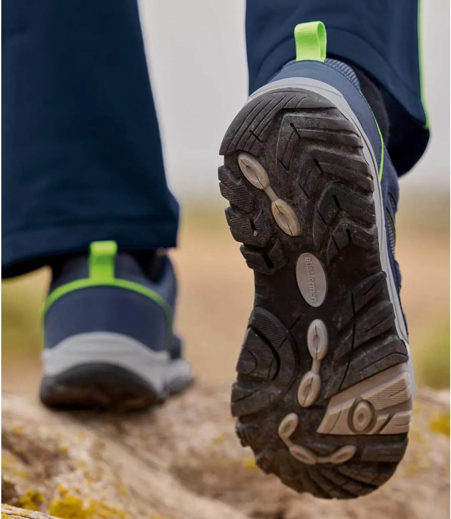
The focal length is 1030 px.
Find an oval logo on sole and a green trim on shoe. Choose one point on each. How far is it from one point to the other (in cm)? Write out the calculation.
Oval logo on sole: at (311, 279), depth ≈ 66.1 cm
Green trim on shoe: at (106, 278), depth ≈ 88.1 cm
Difference in the image plane ≈ 15.7 cm
Depth difference = 88.1 - 66.1 = 22.0 cm
Straight-line distance = √(difference in the image plane² + depth difference²) = √(15.7² + 22.0²) = 27.0 cm
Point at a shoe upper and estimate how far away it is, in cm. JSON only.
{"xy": [113, 298], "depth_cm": 87.6}
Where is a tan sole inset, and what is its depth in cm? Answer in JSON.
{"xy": [372, 405], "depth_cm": 66.5}
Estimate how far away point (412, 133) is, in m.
0.78
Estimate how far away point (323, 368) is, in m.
0.68
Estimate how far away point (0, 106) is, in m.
0.90
